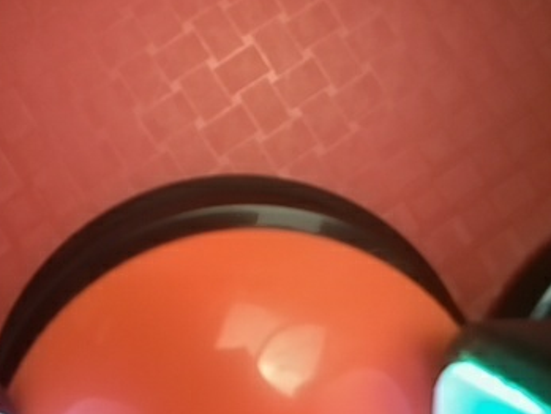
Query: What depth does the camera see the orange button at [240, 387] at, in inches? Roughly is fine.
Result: It's roughly 3 in from the lens.
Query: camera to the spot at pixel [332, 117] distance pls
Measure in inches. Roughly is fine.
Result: 4 in.
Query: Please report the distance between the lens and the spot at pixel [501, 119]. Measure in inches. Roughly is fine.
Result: The camera is 4 in from the spot at pixel [501, 119].
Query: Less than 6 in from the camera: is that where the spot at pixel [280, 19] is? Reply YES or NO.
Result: YES
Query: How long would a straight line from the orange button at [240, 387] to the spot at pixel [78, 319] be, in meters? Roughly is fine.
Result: Best guess: 0.02 m.
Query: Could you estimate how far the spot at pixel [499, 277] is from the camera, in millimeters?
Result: Looks like 107 mm.
